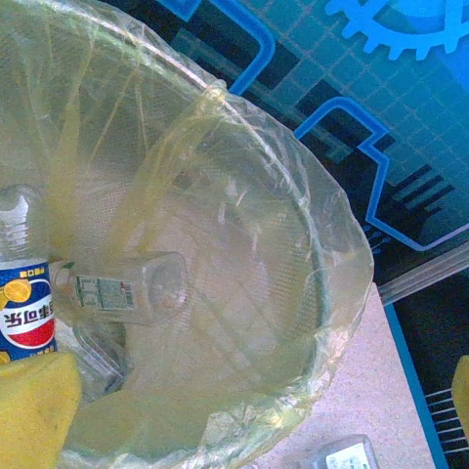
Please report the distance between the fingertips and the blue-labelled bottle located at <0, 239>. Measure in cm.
The gap is 26.8 centimeters.

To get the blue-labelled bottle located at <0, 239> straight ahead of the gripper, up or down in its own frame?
The gripper should go down.

